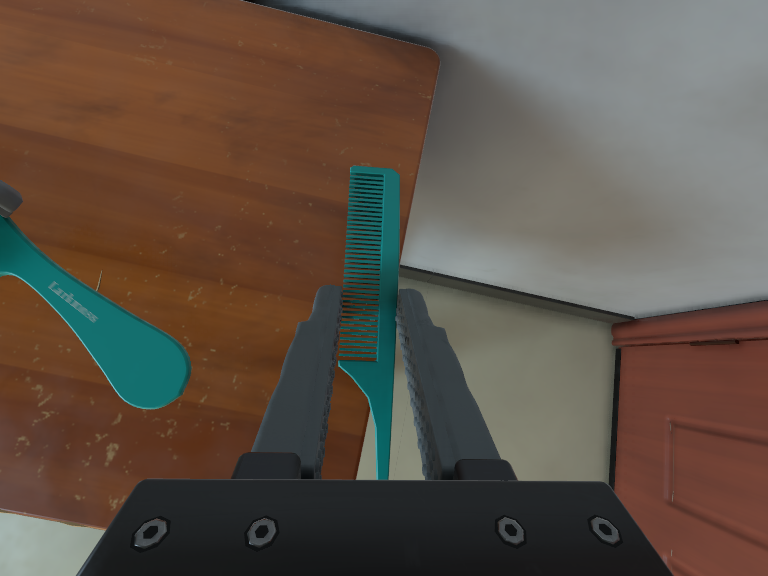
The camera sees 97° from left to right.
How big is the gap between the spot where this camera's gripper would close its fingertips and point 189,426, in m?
0.15

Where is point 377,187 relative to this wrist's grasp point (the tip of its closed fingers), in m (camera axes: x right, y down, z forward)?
(0.004, -0.061, 0.015)

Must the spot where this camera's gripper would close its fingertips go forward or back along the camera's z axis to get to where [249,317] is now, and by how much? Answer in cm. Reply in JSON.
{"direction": "forward", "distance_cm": 6.6}

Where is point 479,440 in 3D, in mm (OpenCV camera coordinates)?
(23, 36, 81)

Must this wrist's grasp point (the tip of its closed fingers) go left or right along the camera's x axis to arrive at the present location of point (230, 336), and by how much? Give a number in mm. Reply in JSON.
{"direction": "left", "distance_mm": 96}

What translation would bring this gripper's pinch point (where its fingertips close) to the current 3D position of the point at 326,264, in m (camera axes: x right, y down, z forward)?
(-0.034, -0.024, 0.078)

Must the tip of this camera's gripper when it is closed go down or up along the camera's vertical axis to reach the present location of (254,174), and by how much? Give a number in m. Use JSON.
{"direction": "up", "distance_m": 0.092}

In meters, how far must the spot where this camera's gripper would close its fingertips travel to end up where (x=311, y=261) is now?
0.09

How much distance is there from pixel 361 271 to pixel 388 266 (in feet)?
0.05

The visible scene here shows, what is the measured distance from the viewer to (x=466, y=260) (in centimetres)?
82.3

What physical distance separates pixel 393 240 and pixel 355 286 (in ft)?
0.10

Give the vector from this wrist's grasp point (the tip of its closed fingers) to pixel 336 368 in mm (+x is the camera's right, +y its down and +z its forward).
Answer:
(-25, 47, 64)

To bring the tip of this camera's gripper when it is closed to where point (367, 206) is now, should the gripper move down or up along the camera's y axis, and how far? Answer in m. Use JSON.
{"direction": "up", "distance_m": 0.050}

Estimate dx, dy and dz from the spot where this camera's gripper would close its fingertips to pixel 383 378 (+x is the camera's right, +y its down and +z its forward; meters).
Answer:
(0.007, 0.036, -0.006)

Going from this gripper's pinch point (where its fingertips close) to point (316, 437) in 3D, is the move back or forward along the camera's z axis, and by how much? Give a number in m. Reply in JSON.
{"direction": "back", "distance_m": 0.089}

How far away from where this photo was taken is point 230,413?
0.22 m

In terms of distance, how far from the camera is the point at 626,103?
0.32m

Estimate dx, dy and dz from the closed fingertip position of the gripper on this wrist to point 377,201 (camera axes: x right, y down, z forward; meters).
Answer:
(0.004, -0.053, 0.014)

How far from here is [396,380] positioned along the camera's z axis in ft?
3.23

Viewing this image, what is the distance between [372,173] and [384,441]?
13.5 cm
